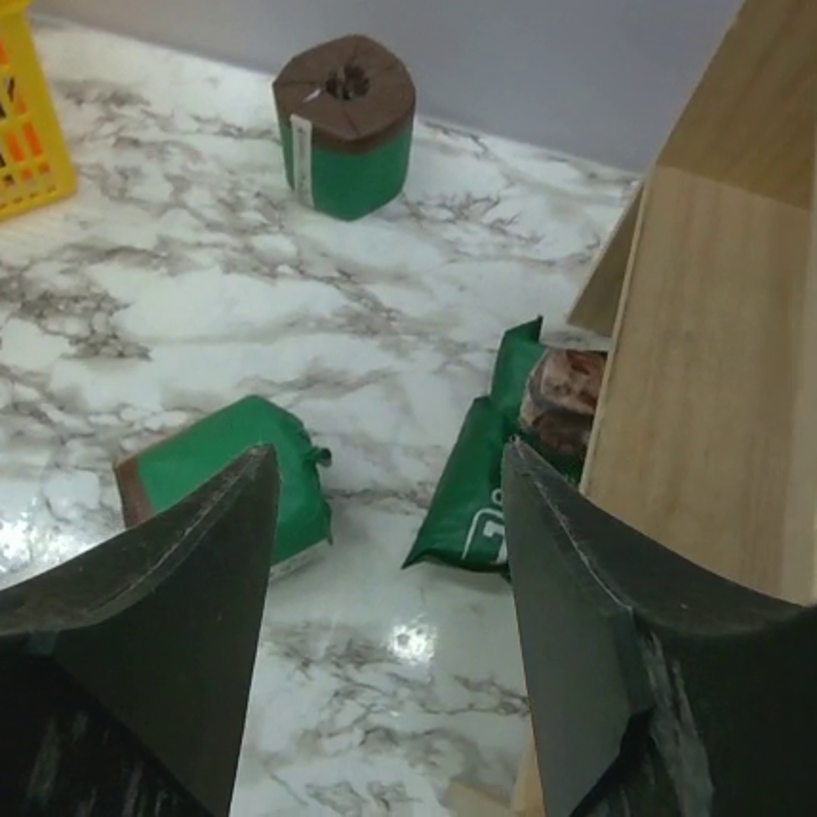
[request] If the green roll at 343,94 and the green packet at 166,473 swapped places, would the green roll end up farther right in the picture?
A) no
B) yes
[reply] A
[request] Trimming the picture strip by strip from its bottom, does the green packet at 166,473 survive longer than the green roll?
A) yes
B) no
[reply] B
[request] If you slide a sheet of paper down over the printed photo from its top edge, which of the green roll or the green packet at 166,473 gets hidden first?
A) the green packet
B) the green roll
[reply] B
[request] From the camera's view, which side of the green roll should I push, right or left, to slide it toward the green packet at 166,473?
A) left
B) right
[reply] B
